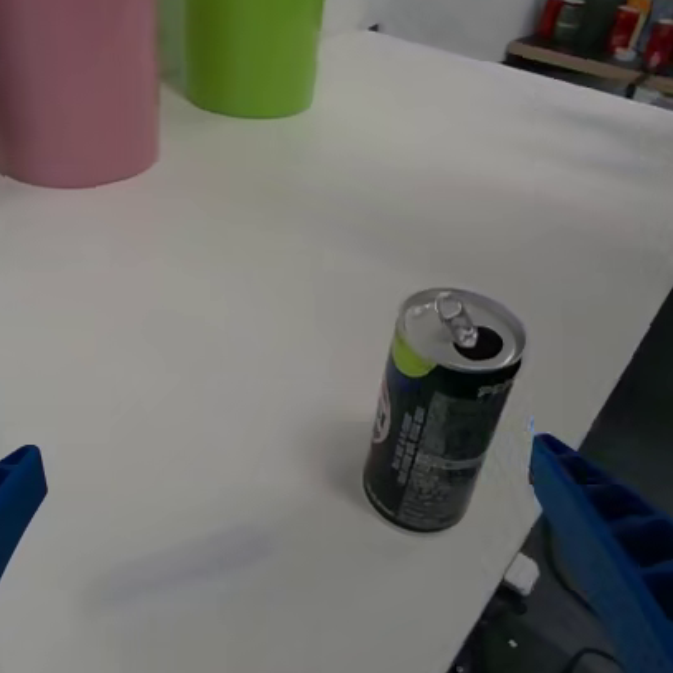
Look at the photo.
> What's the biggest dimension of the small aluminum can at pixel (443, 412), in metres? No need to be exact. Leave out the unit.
0.11
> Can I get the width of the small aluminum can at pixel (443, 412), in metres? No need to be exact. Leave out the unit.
0.05
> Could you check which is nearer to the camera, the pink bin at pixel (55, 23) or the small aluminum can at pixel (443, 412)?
small aluminum can
